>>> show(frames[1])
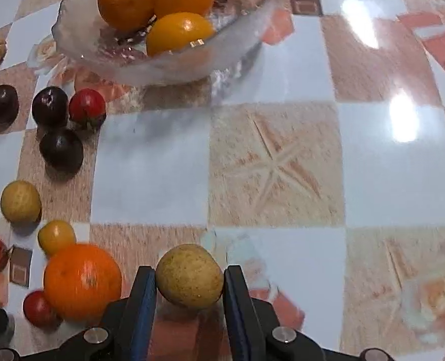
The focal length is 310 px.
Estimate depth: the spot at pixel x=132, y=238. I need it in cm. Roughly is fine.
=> about 15 centimetres
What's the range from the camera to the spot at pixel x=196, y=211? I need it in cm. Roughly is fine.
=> about 15 centimetres
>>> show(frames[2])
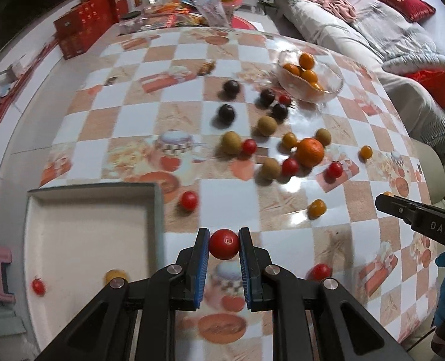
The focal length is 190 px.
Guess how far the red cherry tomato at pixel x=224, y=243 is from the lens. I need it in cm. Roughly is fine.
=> about 11 centimetres
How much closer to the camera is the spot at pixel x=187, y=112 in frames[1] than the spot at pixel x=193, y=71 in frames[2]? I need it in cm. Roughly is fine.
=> 13 centimetres
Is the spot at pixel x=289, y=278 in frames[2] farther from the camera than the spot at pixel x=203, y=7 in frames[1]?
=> no
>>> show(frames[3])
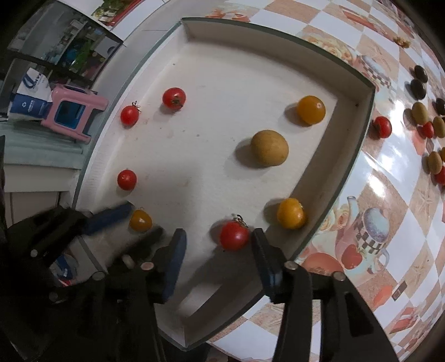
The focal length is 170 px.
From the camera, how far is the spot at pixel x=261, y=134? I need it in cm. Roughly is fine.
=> about 11 centimetres
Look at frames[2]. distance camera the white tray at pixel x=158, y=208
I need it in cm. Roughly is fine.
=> about 17 centimetres
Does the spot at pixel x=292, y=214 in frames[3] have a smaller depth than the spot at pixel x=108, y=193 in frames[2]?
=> yes
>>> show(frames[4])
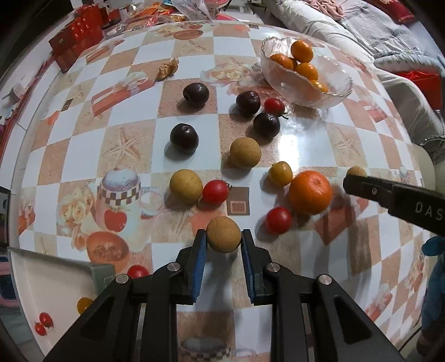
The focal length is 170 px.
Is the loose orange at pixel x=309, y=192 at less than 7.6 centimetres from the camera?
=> no
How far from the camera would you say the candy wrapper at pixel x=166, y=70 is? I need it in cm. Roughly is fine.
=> about 17 centimetres
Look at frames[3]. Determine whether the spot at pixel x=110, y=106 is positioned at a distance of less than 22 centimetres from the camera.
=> yes
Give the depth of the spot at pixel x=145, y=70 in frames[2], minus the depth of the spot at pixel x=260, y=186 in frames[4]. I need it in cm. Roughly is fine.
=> 14 centimetres
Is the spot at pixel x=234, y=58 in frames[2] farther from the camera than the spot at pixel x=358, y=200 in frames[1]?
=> yes
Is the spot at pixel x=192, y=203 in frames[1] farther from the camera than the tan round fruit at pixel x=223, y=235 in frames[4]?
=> yes
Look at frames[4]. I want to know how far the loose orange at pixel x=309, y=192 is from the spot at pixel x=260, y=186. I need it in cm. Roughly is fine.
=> about 5 centimetres
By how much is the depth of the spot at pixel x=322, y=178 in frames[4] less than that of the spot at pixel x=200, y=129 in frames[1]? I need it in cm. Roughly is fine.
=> 3 centimetres
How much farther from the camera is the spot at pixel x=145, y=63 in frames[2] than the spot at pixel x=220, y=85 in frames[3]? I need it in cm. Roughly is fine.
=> 16 centimetres
